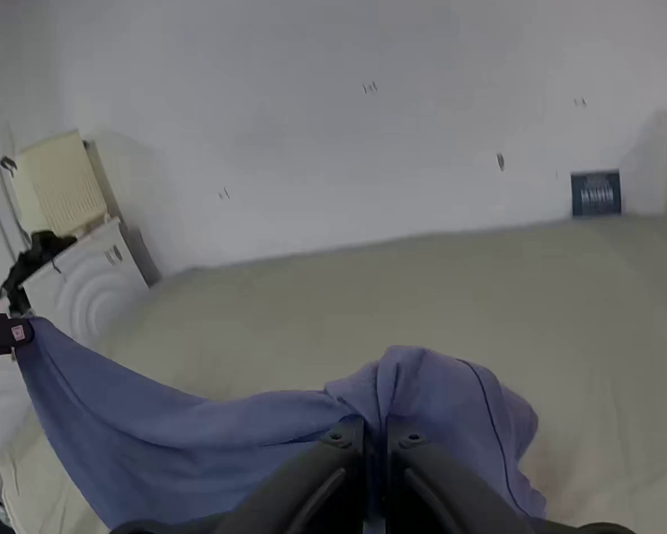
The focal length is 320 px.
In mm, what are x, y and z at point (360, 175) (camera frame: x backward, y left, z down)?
(-1002, -83, -295)

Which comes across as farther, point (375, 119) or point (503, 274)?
point (375, 119)

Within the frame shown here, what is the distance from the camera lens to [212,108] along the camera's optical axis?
1038 millimetres

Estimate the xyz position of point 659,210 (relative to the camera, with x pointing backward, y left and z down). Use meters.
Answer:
(-0.679, -1.078, -0.207)

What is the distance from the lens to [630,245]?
1.796ft

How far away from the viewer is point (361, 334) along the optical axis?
62.1 cm

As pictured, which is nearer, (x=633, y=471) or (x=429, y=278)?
(x=633, y=471)

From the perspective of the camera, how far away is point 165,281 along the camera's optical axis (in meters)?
1.36

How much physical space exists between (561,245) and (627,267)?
195 millimetres

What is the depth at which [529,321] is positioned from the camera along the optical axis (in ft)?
1.60

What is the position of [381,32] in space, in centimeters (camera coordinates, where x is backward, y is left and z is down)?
(-76.4, -11.3, -68.0)

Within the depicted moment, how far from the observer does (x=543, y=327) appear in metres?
0.46

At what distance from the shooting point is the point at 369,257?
944 mm

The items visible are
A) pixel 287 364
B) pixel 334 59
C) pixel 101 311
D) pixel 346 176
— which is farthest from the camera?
pixel 101 311

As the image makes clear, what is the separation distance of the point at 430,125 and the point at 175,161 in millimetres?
997

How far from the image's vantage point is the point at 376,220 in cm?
106.0

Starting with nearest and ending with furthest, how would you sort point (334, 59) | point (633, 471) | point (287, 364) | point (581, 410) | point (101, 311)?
point (633, 471) → point (581, 410) → point (287, 364) → point (334, 59) → point (101, 311)

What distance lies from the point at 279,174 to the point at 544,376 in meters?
0.99

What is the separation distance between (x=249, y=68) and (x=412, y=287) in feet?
2.89

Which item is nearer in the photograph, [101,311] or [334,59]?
[334,59]

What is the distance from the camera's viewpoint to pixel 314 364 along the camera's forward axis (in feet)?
1.90

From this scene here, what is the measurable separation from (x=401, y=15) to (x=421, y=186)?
53.4 cm

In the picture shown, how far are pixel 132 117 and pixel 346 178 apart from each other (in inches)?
40.21
